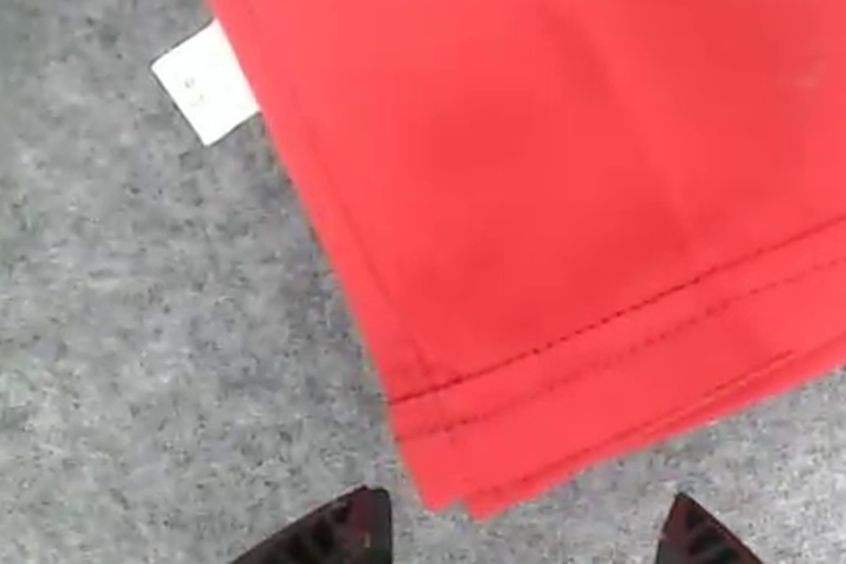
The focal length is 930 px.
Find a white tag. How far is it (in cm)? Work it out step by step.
Location: (206, 83)
Endpoints: (181, 42), (239, 124)
Size in the image = sqrt((239 - 181)**2 + (124 - 42)**2) = 100 px
True size ~ 1.4 cm
Distance = focal length * true size / size in the image = 930 * 1.4 / 100 = 13.0 cm
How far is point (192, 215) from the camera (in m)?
0.165
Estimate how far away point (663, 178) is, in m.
0.144
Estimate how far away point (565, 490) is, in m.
0.182
